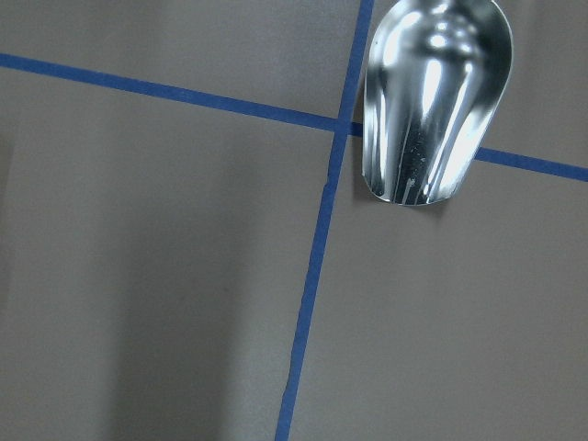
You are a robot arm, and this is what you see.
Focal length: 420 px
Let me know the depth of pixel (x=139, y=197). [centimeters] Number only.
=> 32.0
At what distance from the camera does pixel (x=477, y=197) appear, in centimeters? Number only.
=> 32.6
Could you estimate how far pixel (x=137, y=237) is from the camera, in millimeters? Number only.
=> 320
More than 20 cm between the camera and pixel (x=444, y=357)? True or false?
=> true
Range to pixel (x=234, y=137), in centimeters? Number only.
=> 32.2
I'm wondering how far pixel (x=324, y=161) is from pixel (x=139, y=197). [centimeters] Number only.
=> 14.3
